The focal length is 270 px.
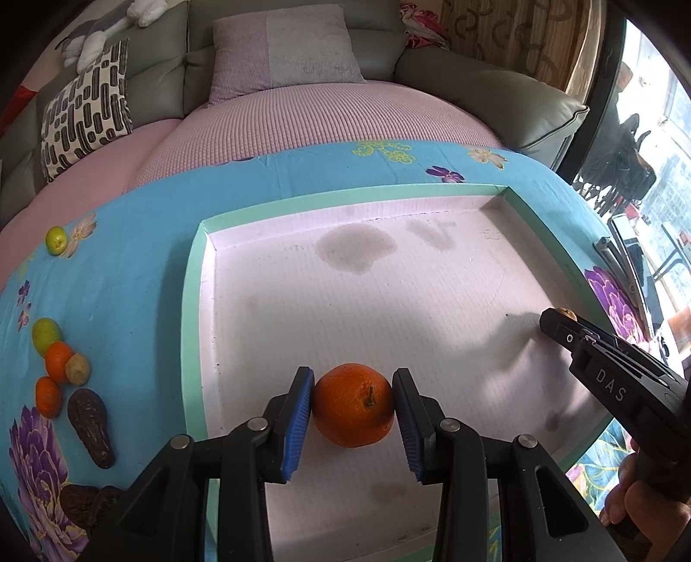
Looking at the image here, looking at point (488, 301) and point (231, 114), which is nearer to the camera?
point (488, 301)

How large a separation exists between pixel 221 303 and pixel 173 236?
105mm

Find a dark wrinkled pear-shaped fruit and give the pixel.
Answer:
[91,427]

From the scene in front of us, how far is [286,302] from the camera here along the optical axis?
0.168m

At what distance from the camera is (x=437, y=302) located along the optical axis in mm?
174

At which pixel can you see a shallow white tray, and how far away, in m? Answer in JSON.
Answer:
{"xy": [194, 302], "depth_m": 0.141}

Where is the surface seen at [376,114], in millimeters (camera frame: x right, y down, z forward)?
(46, -328, 371)

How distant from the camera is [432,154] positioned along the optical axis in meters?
0.301

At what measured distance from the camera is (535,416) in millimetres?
131

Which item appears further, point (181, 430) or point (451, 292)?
point (451, 292)

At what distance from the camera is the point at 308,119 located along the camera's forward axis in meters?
0.349

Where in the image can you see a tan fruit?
(78,369)

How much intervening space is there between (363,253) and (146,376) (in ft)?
0.587

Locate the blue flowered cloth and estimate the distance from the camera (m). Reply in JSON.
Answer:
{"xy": [129, 241], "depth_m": 0.197}

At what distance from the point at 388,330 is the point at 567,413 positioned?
5.85 inches

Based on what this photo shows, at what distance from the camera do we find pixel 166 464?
51 millimetres

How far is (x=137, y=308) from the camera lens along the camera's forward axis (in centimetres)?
16.1

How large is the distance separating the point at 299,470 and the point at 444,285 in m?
0.152

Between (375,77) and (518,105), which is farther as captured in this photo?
(375,77)

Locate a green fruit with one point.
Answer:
(45, 335)

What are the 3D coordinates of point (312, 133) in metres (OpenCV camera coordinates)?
(-0.055, -0.253, 0.332)

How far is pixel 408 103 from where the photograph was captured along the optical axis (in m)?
0.418
